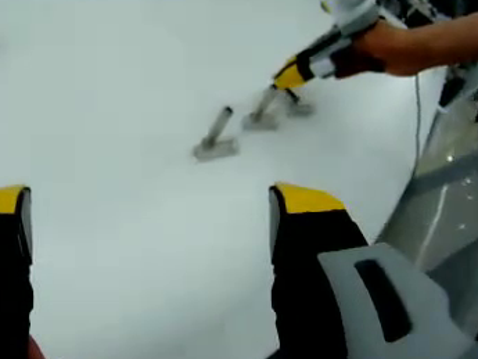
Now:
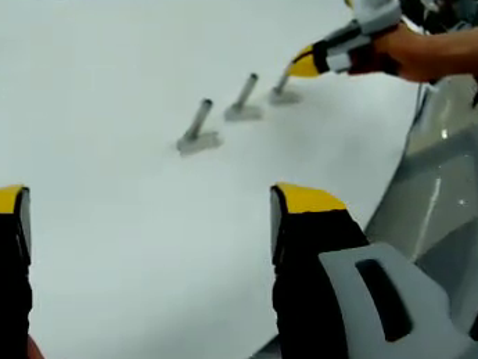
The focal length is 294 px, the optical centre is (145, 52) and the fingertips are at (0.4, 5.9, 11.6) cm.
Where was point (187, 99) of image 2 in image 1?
[205, 105]
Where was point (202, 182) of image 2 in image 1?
[217, 189]
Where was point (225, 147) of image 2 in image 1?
[241, 155]
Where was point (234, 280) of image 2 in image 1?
[240, 286]
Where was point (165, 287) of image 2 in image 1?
[170, 290]
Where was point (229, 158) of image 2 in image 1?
[245, 167]
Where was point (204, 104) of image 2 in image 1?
[224, 112]
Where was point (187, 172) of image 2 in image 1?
[201, 178]
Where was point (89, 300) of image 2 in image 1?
[92, 300]
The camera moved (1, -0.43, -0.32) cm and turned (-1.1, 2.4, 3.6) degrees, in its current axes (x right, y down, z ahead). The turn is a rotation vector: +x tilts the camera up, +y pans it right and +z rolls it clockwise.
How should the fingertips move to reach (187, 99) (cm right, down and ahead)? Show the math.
Same point in image 1: (205, 105)
Lens distortion: small
With the camera's turn undone = (205, 105) rotated by (1.1, -2.4, -3.6) degrees = (195, 95)
Shift in x = 195 - 187 = 8 px, too small to triangulate
Depth by eye ~ 37.4 cm
Right of the camera = (x - centre x) * depth / focal length = (187 - 145) * 37.4 / 294 = 5.3 cm
Down from the camera = (y - centre y) * depth / focal length = (99 - 52) * 37.4 / 294 = 6.0 cm
From the fingertips = (right, down, depth) - fingertips = (5.3, 6.0, 37.4) - (0.4, 5.9, 11.6) = (4.9, 0.1, 25.8) cm
Between the fingers? no
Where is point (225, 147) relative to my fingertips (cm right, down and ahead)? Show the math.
Same point in image 1: (241, 155)
Lens distortion: too large to triangulate
Depth by eye ~ 31.9 cm
Right of the camera ~ 9.1 cm
Down from the camera ~ 11.0 cm
From the fingertips = (right, down, depth) - fingertips = (9.1, 11.0, 31.9) - (0.4, 5.9, 11.6) = (8.7, 5.1, 20.3) cm
Between the fingers? no
